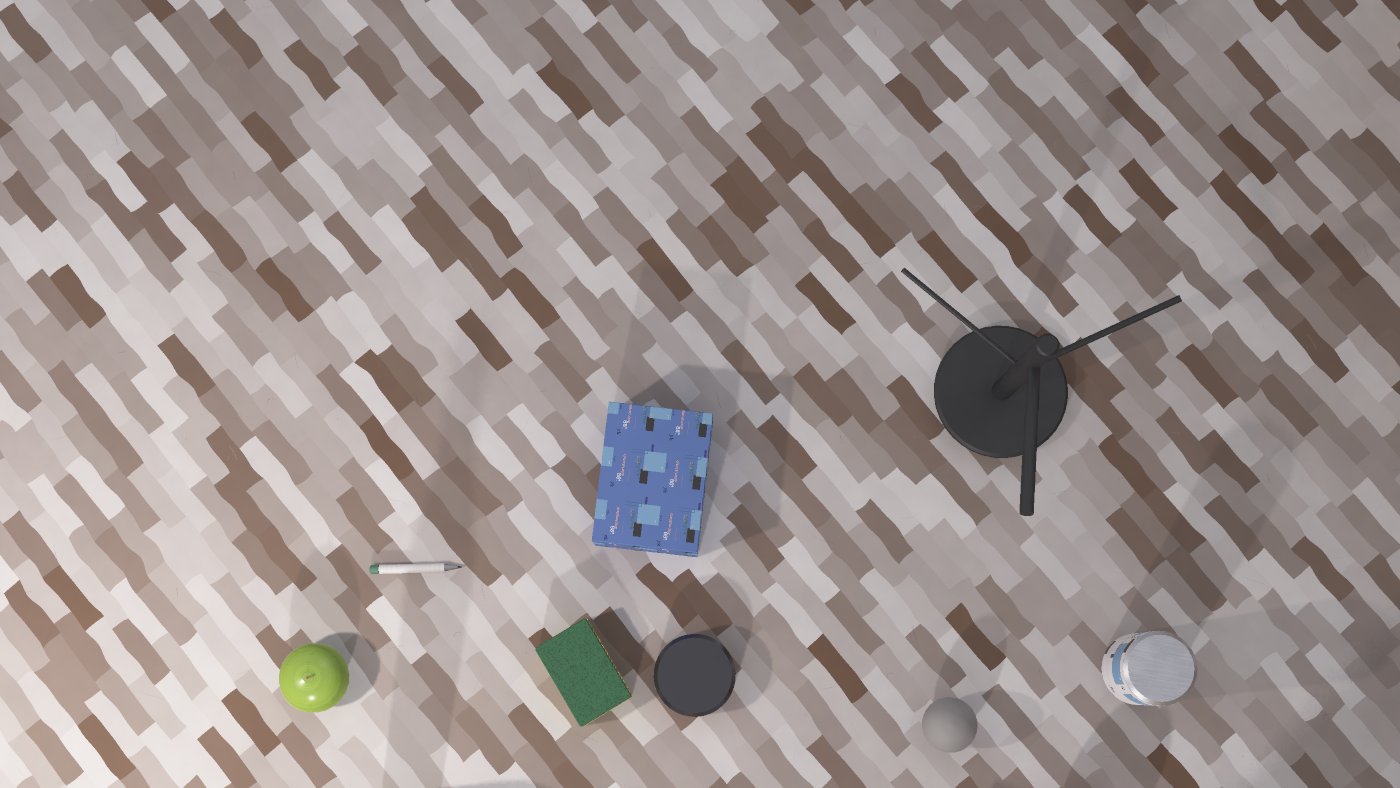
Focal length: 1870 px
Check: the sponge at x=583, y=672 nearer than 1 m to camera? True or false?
False.
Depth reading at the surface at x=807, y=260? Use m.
Approximately 2.04 m.
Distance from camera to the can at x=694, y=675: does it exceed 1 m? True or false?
True.
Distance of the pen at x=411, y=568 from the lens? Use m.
Approximately 1.98 m.
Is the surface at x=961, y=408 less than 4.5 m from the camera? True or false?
True.
